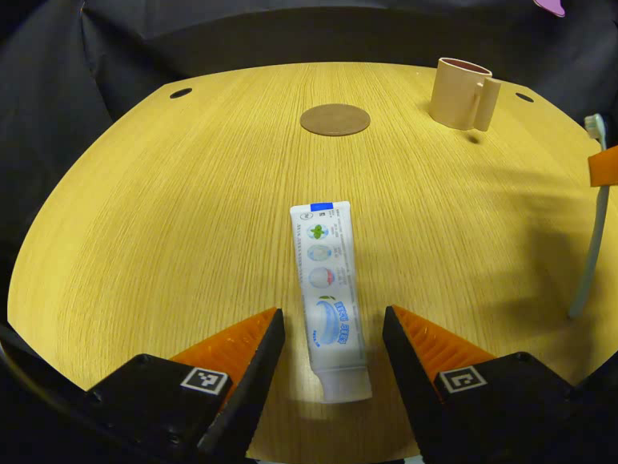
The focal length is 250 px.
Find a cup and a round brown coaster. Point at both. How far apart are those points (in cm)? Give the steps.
Cup: at (465, 90), depth ≈ 24.4 cm
Round brown coaster: at (334, 119), depth ≈ 29.0 cm
Gap in the image plane ≈ 16.1 cm
Depth gap = 29.0 − 24.4 = 4.6 cm
Total distance = √(gap in the image plane² + depth gap²) = √(16.1² + 4.6²) = 16.7 cm
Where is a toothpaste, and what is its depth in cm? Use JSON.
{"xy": [334, 326], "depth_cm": 12.6}
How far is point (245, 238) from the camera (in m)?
0.177
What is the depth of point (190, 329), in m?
0.126
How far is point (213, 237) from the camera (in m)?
0.176
